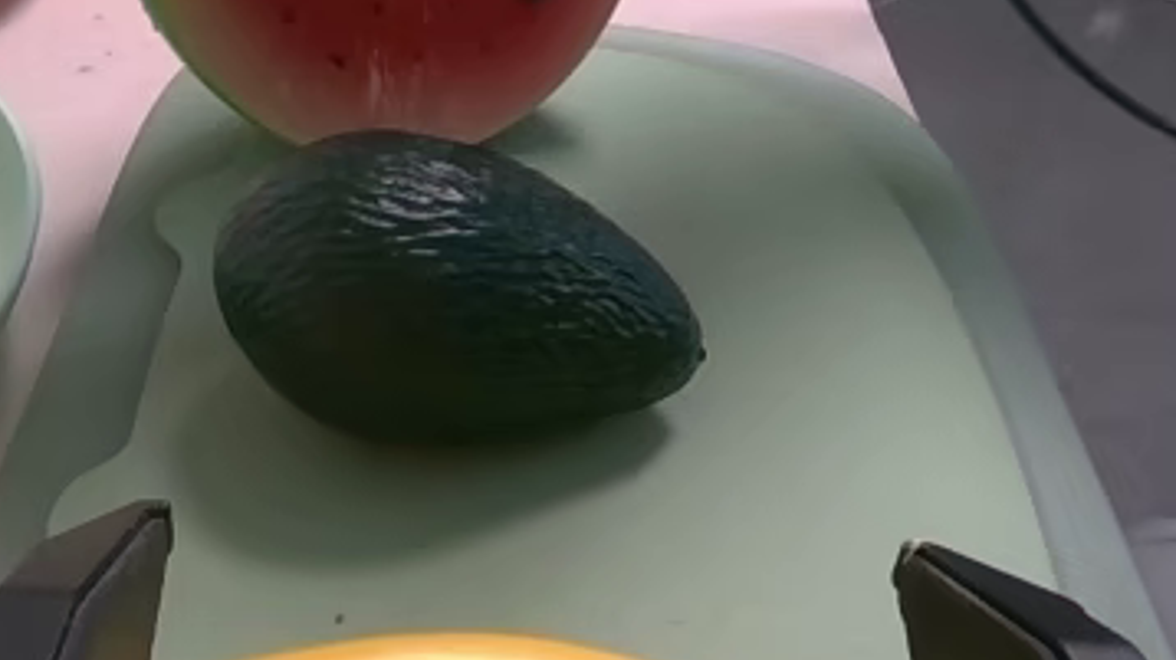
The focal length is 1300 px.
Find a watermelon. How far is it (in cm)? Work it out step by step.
Position in the image: (336, 11)
Edge pixels: (156, 22), (616, 6)
Apparent span = √((616 - 156)² + (22 - 6)²) = 460 px
Physical span ≈ 10.6 cm
Distance = focal length · physical span / apparent span = 1300 · 10.6 / 460 = 30.0 cm
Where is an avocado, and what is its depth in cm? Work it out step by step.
Position in the image: (415, 284)
Edge pixels: (458, 146), (458, 441)
Apparent span = 441 - 146 = 295 px
Physical span ≈ 5.3 cm
Distance = focal length · physical span / apparent span = 1300 · 5.3 / 295 = 23.4 cm
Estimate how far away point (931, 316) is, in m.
0.287
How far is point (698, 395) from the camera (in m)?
0.265
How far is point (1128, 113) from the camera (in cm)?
203.0
